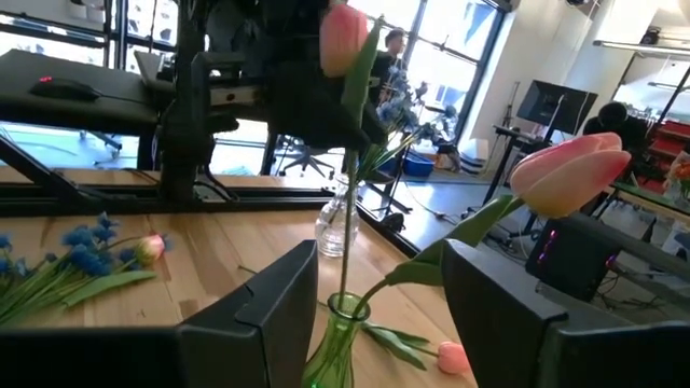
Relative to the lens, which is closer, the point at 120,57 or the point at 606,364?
the point at 606,364

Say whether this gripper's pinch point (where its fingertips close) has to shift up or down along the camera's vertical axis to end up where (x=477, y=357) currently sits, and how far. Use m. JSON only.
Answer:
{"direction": "down", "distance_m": 0.020}

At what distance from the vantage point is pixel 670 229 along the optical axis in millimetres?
3012

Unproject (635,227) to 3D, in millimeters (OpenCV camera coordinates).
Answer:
(2586, 296, 3171)

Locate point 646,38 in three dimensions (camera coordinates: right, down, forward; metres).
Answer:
(3.620, -1.939, 4.283)

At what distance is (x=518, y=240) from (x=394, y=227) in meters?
3.206

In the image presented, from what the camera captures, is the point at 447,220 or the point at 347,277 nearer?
the point at 347,277

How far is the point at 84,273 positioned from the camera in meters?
0.395

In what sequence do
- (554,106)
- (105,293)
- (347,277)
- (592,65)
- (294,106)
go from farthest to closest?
(592,65) → (554,106) → (347,277) → (105,293) → (294,106)

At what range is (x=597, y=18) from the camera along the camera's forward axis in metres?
4.755

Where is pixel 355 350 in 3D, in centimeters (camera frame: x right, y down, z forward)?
(0.4, 18.5, 41.6)

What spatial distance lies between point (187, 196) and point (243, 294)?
587 mm

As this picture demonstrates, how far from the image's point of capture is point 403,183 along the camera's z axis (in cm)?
431.3

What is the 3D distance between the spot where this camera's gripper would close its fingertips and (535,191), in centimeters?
8.5

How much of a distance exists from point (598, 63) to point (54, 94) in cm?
576.7

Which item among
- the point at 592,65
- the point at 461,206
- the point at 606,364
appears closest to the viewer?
the point at 606,364

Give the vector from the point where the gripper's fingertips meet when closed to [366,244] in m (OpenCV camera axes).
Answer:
(0.016, 0.076, 0.575)

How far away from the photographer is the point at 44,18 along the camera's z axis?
2.280 metres

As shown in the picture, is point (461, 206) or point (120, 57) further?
point (461, 206)

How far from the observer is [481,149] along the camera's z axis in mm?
5119

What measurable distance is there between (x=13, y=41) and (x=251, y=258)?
9.561 ft

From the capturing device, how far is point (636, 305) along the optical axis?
2.893 m

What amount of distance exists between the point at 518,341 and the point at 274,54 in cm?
26.3

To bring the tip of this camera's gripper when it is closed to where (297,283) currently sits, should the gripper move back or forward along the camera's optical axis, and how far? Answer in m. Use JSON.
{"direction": "back", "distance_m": 0.031}

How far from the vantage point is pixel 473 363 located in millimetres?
86

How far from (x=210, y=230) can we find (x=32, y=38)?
2.791m

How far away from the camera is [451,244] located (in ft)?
0.336
